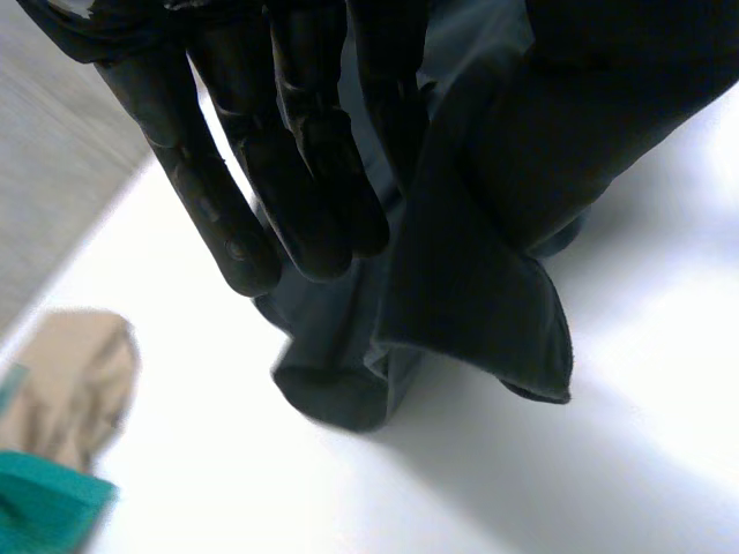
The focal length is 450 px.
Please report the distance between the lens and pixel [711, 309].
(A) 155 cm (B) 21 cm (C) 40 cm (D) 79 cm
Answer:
(B) 21 cm
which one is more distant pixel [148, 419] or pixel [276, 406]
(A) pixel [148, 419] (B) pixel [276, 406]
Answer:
(A) pixel [148, 419]
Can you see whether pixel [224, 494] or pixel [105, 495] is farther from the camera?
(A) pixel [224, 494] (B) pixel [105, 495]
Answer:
(B) pixel [105, 495]
